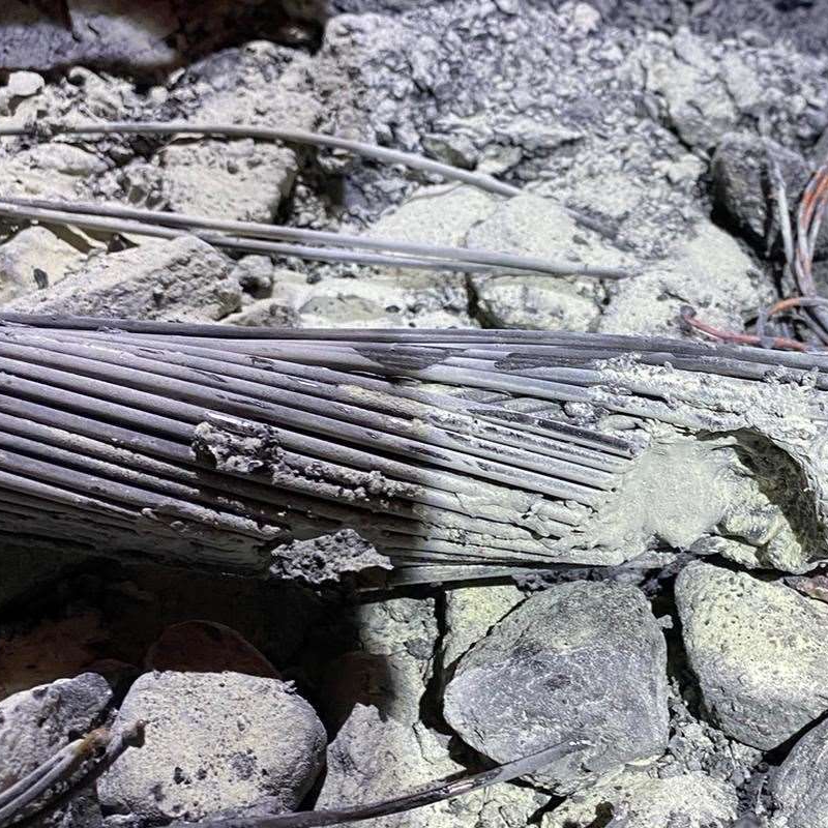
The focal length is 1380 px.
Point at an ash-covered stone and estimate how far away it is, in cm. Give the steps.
Location: (144, 286)
Endpoints: (5, 305), (233, 278)
Size in the image = √((233 − 5)² + (305 − 278)²) = 230 px
Actual size ≈ 9.9 cm
Depth = focal length × actual size ÷ size in the image = 1380 × 9.9 ÷ 230 = 59.4 cm
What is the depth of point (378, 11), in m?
0.744
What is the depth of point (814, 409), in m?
0.522
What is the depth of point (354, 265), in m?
0.689
